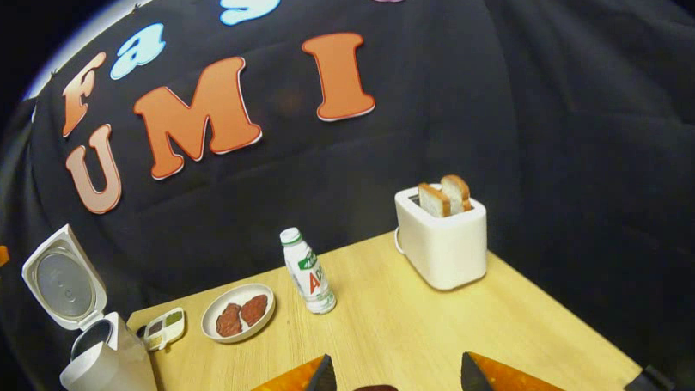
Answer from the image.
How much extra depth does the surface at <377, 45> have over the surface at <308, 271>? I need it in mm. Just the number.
207
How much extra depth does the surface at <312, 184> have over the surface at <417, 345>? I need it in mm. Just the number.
425
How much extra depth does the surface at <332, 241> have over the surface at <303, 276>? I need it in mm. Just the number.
362
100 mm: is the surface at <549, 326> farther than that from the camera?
Yep.
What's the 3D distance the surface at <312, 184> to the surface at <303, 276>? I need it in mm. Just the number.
361
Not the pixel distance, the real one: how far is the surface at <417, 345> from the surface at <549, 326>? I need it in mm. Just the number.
218
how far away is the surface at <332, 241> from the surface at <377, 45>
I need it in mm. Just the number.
688
